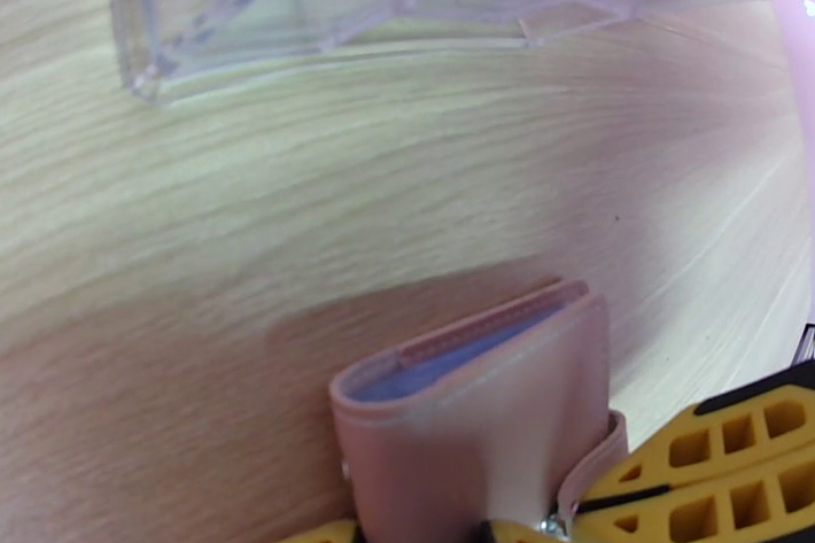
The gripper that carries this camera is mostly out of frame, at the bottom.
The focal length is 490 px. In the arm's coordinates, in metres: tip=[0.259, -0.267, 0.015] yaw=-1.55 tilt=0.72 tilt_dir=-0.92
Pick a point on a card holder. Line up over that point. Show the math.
Card holder: pixel (470, 426)
Spot straight below the gripper: (426, 538)
Error right in the image: about 0.003 m
Error up in the image: about 0.027 m
Image right, in the arm's axes = (cos(yaw), sin(yaw)) = (cos(-1.55), sin(-1.55)) = (0.021, -1.000)
Image up, in the arm's axes = (-sin(yaw), cos(yaw)) = (1.000, 0.021)
Move = error right * image right + error up * image up = 0.003 * (0.021, -1.000) + 0.027 * (1.000, 0.021) = (0.027, -0.002) m
Target = tip + move = (0.259, -0.267) + (0.027, -0.002) = (0.286, -0.269) m
Distance to move = sqrt(0.027^2 + (-0.002)^2) = 0.027 m
Lined up before moving (within 0.02 m)? 0.027 >= 0.02, so no
